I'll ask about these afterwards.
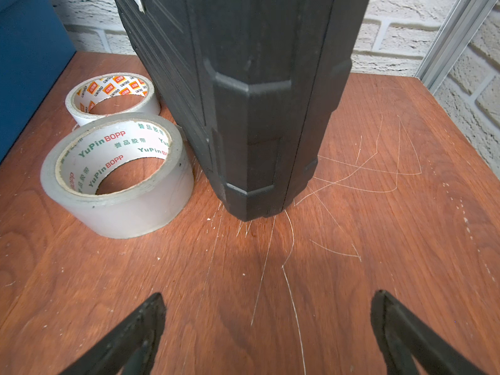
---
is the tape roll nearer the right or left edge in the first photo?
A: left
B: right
A: left
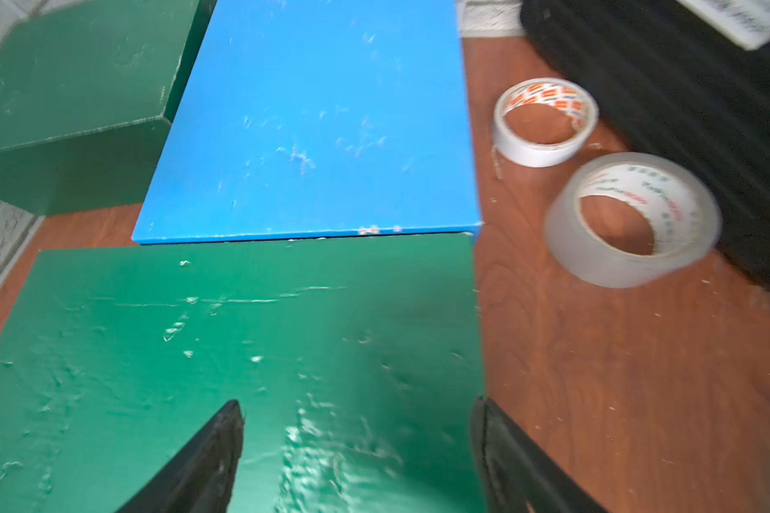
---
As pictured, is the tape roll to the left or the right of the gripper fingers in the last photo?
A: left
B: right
B: right
